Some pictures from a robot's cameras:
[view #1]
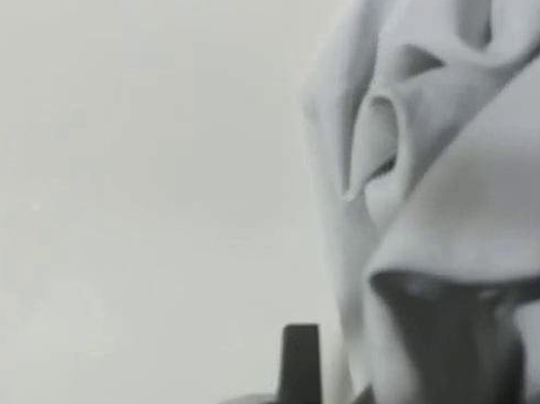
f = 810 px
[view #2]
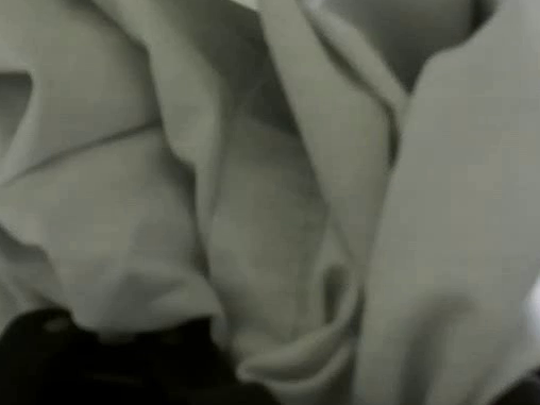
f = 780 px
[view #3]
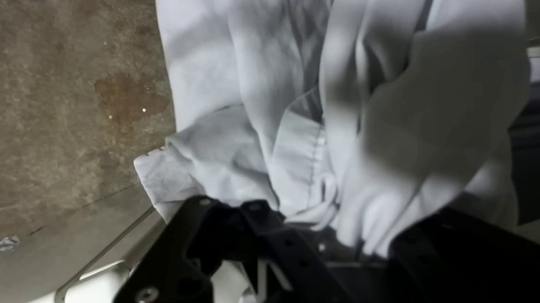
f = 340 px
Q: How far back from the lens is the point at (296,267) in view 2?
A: ~0.127 m
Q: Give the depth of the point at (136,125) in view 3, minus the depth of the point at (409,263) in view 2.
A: 1.031 m
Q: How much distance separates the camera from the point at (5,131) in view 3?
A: ~1.182 m
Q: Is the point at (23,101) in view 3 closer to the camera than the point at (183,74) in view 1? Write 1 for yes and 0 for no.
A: 0
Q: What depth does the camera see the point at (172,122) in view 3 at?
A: ~1.132 m
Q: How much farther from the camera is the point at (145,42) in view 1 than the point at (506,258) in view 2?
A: 0.086 m
